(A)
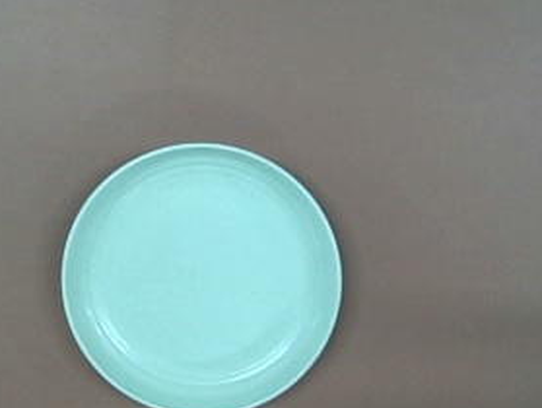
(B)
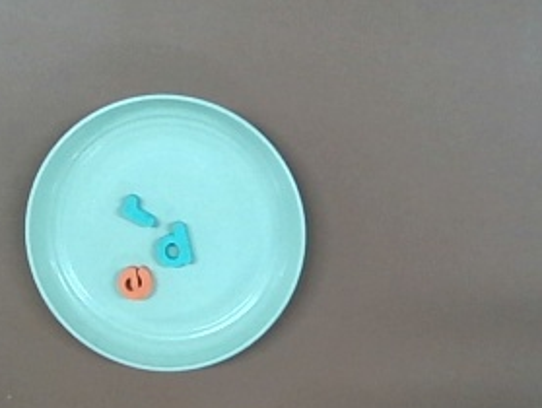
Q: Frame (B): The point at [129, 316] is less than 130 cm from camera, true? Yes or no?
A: yes
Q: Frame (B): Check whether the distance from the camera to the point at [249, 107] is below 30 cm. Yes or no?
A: no
